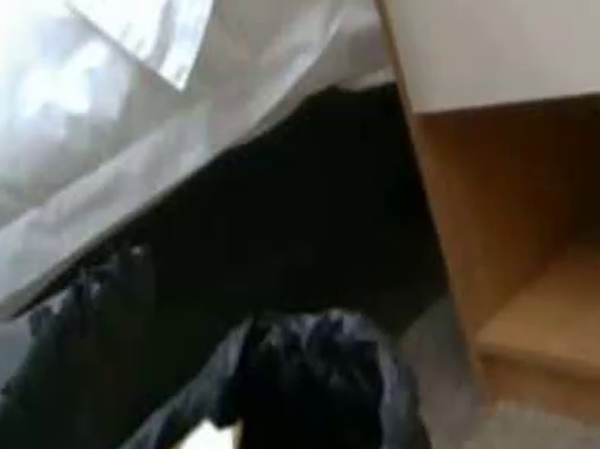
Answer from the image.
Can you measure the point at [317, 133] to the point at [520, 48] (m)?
about 0.281 meters
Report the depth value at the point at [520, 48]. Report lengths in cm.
about 63.9 centimeters
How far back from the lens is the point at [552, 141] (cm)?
about 90.3 centimeters
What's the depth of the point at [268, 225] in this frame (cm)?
about 83.5 centimeters
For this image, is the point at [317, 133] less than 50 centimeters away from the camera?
no
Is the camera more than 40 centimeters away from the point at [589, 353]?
yes
